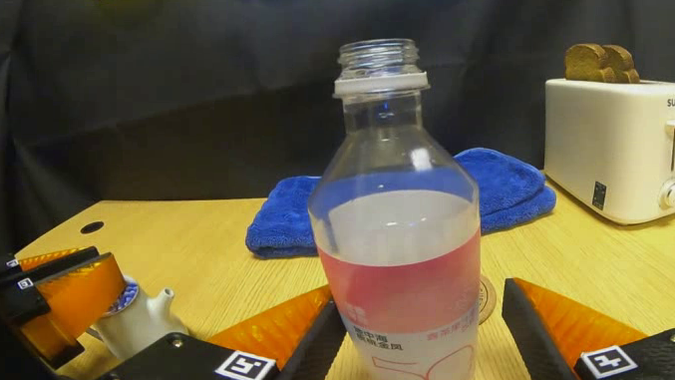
Let me know the depth of pixel column 539, row 30. Report lengths in m. Number only.

0.357

Would you say pixel column 203, row 292 sits under 0.13 meters away from the camera?

Nope

What's the depth of pixel column 342, row 198 in this frame? Report lengths in m. Number only.

0.093

Can you tell if pixel column 301, row 234 is more than 0.2 meters away from the camera?

Yep

i need the depth for the white toaster @ column 621, row 147
Report lengths in m. Number only.

0.206

How far is it from pixel column 210, row 102 over to the white toaster @ column 621, row 147? Report lengths in m. Number only.

0.576

What is the distance between the camera and pixel column 344, row 255? Report lengths in m. Number only.

0.095

